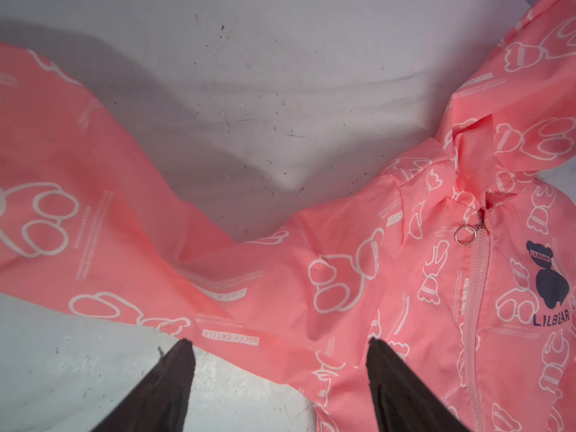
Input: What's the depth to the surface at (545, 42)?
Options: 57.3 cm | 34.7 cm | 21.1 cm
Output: 21.1 cm
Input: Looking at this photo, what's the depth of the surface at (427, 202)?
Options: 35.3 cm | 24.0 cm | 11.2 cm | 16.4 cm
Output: 24.0 cm
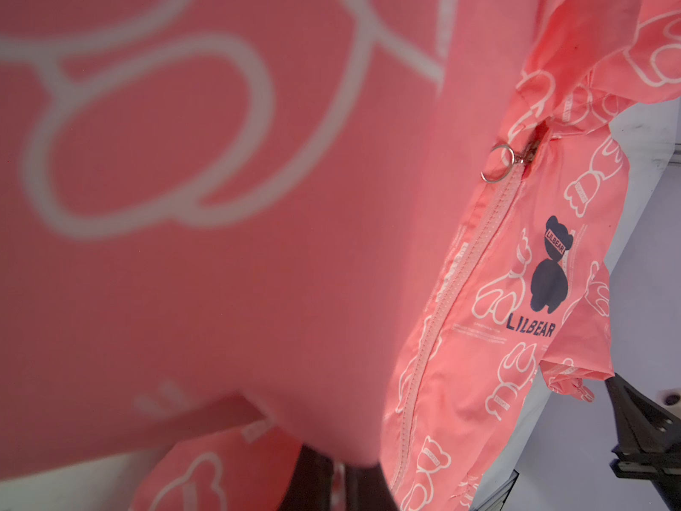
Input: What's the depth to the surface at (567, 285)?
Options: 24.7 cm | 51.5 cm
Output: 24.7 cm
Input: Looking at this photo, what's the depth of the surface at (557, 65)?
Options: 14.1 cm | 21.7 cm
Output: 14.1 cm
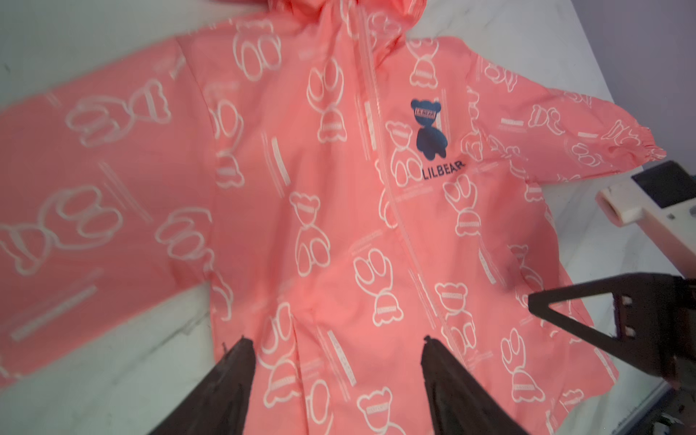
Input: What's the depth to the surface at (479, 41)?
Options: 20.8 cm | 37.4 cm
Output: 37.4 cm
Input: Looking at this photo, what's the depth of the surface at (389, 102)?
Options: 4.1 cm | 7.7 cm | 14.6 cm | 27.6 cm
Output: 27.6 cm
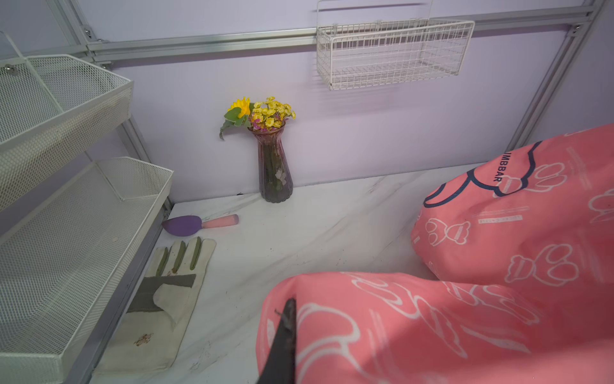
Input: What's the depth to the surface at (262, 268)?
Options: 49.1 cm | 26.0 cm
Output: 49.1 cm
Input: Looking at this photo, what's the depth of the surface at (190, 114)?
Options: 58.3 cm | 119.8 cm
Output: 58.3 cm
